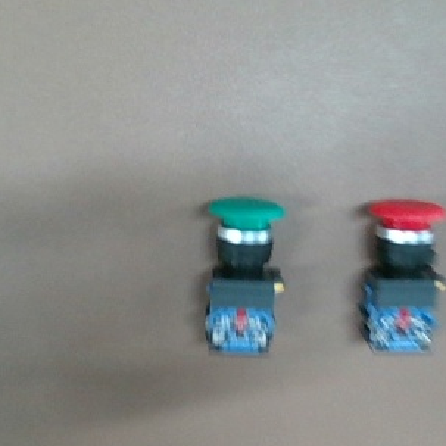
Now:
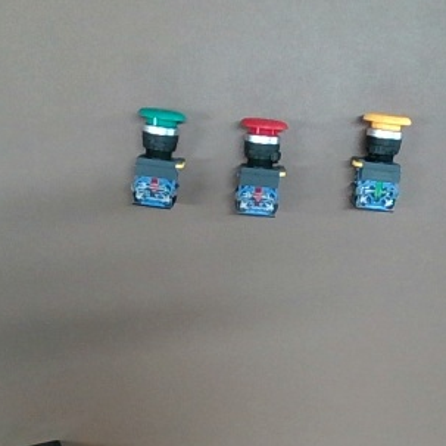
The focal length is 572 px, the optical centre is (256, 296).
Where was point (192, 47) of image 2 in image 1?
[282, 100]
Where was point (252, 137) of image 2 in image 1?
[389, 233]
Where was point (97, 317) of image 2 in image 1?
out of view
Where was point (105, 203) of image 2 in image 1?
[159, 344]
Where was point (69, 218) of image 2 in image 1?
[106, 371]
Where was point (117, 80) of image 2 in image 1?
[167, 159]
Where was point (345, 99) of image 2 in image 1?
out of view
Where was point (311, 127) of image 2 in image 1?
out of view
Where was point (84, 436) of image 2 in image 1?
out of view
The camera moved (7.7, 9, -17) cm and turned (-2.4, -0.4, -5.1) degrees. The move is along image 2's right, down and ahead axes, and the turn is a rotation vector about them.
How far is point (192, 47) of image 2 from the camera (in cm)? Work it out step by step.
Match in image 1: (282, 100)
Lens distortion: small
Without the rotation = (282, 100) rotated by (2.4, 0.4, 5.1) degrees = (305, 76)
Shift in x = 305 − 192 = 113 px
Pixels from centre = 305 − 256 = 49 px
Depth = (focal length × move right − pixels from centre × move ahead) ÷ shift = (572 × 7.7 − 49 × (-17)) ÷ 113 = (4404.4 − (-833)) ÷ 113 = 5237.4 ÷ 113 = 46.3 cm
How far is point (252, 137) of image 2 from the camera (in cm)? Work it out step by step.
Match in image 1: (389, 233)
Lens distortion: small
Without the rotation = (389, 233) rotated by (2.4, 0.4, 5.1) degrees = (400, 221)
Shift in x = 400 − 252 = 148 px
Pixels from centre = 400 − 256 = 144 px
Depth = (focal length × move right − pixels from centre × move ahead) ÷ shift = (572 × 7.7 − 144 × (-17)) ÷ 148 = (4404.4 − (-2448)) ÷ 148 = 6852.4 ÷ 148 = 46.3 cm
